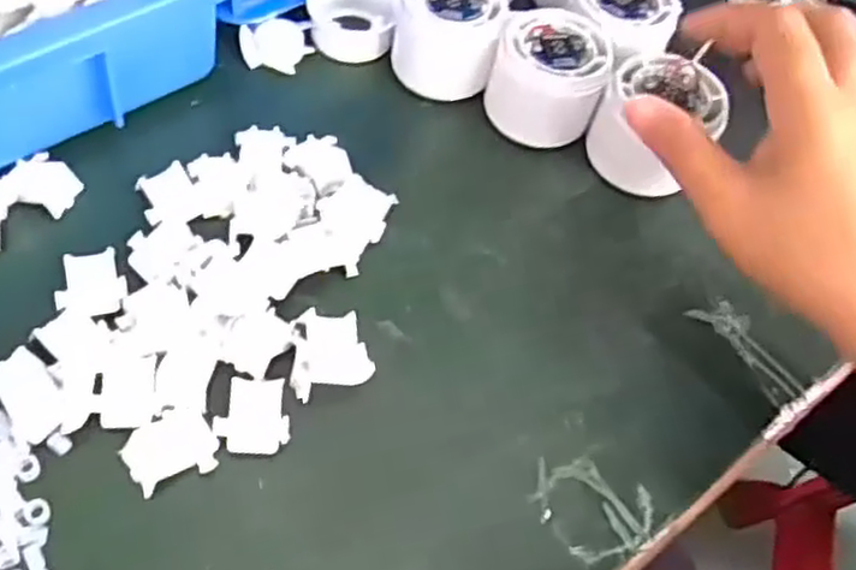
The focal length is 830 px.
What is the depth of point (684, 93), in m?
0.401
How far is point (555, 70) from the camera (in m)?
0.419
